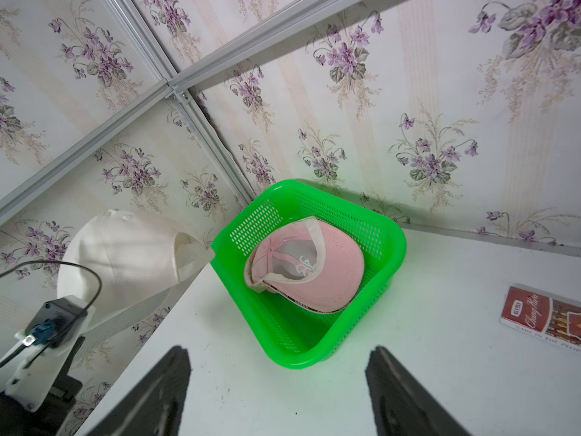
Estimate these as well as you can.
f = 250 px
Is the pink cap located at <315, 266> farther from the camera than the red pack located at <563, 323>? yes
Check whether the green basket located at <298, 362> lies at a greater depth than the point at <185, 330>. no
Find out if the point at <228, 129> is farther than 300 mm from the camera yes
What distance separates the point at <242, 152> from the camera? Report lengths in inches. 28.2 in
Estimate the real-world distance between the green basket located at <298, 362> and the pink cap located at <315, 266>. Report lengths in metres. 0.212 m
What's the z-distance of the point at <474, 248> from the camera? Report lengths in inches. 16.7 in
